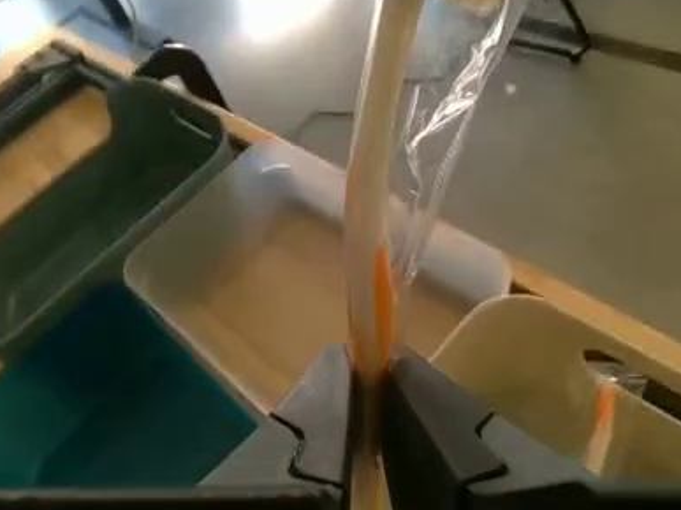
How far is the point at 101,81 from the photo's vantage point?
55.3 cm

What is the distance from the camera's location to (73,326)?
1.033ft

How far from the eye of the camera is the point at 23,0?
2963 millimetres

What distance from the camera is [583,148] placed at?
1.518m

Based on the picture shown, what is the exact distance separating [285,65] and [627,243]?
4.312 ft

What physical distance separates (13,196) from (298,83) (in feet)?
5.263

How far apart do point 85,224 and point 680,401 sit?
403mm

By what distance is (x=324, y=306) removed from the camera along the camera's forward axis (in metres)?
0.350

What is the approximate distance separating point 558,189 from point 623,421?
4.362ft

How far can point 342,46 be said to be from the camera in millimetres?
2063

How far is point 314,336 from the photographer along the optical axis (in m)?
0.339

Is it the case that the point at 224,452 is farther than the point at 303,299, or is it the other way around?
the point at 303,299

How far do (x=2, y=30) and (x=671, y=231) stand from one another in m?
3.068

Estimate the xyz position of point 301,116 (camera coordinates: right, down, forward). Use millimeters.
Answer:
(-130, -454, 1883)

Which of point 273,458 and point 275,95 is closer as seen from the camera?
point 273,458

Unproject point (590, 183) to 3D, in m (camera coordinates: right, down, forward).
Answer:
(0.618, -0.176, 1.445)

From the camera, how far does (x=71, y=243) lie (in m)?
0.432

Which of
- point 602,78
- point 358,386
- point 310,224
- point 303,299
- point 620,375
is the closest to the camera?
point 358,386

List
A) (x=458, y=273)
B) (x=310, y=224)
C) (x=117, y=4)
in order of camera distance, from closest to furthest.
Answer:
(x=458, y=273), (x=310, y=224), (x=117, y=4)

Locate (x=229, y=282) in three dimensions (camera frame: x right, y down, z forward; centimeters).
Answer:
(-7.4, 1.8, 37.8)

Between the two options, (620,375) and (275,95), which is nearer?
(620,375)

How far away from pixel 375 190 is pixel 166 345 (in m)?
0.292

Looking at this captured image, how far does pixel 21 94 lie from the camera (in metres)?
0.588
